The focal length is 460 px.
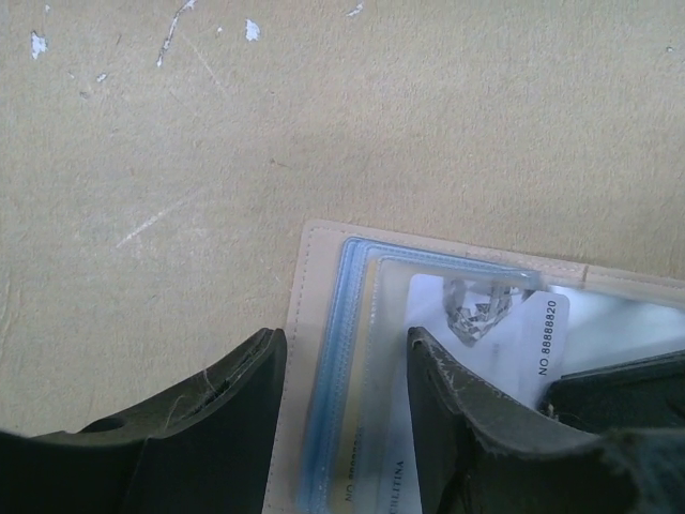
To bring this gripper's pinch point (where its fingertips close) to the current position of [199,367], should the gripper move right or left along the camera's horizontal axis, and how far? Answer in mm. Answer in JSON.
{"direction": "left", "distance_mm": 50}

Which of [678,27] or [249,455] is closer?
[249,455]

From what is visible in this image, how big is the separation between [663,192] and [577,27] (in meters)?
0.069

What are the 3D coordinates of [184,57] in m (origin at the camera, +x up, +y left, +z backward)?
(0.068, 0.054, -0.160)

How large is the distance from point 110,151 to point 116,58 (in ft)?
0.104

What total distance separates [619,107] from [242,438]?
0.550ft

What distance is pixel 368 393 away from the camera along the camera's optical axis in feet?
0.517

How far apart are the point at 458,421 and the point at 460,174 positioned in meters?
0.108

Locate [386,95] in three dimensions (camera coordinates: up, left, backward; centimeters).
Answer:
(5.7, -1.6, -16.2)

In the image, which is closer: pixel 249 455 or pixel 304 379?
pixel 249 455

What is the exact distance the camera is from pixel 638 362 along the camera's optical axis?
0.476 feet

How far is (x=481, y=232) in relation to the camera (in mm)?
163

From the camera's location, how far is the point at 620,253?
0.539 feet

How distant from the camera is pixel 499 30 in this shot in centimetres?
16.2

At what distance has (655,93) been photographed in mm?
163

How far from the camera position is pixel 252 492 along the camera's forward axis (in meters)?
0.104

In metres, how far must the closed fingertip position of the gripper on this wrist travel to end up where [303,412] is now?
0.034

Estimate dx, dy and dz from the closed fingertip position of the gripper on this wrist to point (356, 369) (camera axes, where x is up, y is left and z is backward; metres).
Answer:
(-0.013, -0.005, -0.010)

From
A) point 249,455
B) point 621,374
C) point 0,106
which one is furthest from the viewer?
point 0,106

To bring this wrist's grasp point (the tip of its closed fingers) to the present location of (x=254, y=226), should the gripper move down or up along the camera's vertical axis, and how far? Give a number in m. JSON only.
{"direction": "up", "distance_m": 0.037}

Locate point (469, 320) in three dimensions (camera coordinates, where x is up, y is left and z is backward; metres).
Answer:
(-0.022, -0.044, -0.155)

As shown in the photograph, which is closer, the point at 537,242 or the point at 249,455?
the point at 249,455

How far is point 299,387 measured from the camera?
0.162 metres

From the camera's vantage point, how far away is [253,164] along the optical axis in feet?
0.529

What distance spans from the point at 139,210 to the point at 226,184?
3.1 centimetres

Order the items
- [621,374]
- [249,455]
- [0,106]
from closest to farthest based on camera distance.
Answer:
1. [249,455]
2. [621,374]
3. [0,106]

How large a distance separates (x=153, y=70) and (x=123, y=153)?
0.099 ft
